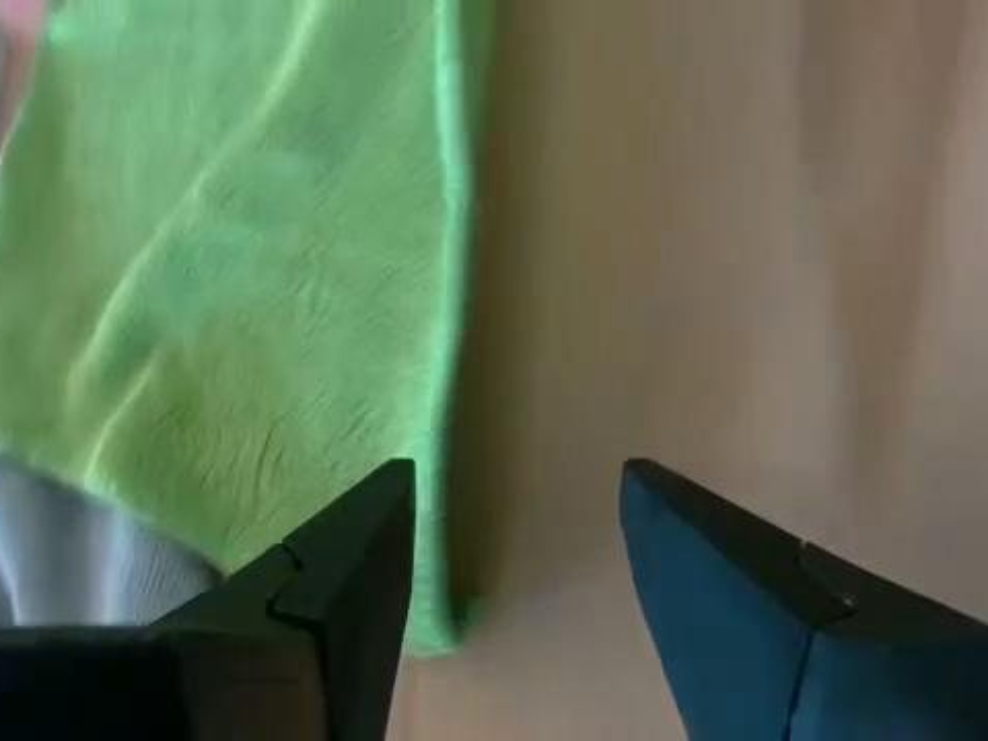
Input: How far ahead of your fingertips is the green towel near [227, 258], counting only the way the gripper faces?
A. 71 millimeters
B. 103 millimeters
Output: B
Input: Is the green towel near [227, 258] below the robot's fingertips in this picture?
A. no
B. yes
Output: A
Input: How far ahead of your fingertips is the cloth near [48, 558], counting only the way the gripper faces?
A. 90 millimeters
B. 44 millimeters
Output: A
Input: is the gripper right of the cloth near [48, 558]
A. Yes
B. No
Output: A
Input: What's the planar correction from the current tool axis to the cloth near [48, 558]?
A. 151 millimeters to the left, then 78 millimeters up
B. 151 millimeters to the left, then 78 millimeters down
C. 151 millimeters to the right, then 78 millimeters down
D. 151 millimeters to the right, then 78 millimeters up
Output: B
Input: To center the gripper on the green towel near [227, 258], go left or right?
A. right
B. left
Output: B
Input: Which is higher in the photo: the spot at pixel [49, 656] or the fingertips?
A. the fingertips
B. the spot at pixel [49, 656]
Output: A
